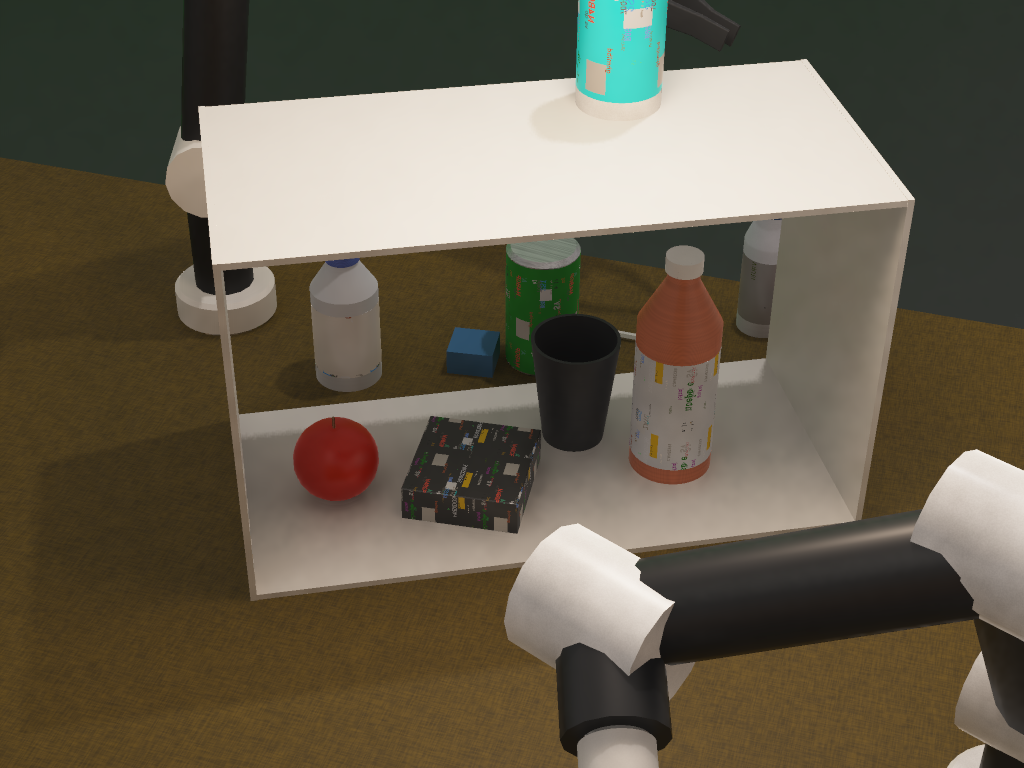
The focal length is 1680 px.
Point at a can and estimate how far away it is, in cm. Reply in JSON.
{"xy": [538, 292], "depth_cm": 146.8}
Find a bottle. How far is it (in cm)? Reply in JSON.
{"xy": [676, 374], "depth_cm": 133.0}
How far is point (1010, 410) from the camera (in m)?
1.490
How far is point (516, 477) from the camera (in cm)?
135.1
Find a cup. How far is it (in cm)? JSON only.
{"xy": [574, 384], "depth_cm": 137.8}
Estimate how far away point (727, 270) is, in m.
2.883
